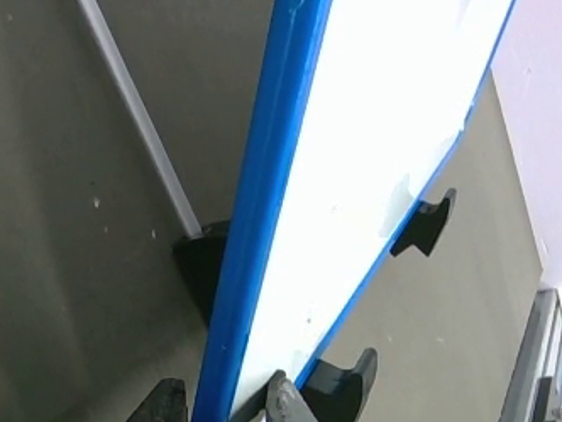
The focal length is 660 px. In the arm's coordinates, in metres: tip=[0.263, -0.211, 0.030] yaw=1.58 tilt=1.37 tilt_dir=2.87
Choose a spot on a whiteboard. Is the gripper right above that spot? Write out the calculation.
Whiteboard: at (390, 12)
Where the gripper would land: (139, 409)
Gap right in the picture ≈ -0.028 m (measured parallel to the ground, though from here the point appears right of the landing spot)
Gap up in the picture ≈ 0.054 m
Picture right, in the arm's axes = (cos(yaw), sin(yaw)) = (cos(1.58), sin(1.58)) = (-0.009, 1.000)
Picture up, in the arm's axes = (-sin(yaw), cos(yaw)) = (-1.000, -0.009)
Move = gap right · picture right + gap up · picture up = -0.028 · (-0.009, 1.000) + 0.054 · (-1.000, -0.009) = (-0.054, -0.028) m
New position = tip + move = (0.263, -0.211) + (-0.054, -0.028) = (0.209, -0.239) m
Length of the move = √((-0.054)² + (-0.028)²) = 0.061 m
Lined up (within 0.02 m)? 0.061 ≥ 0.02, so no
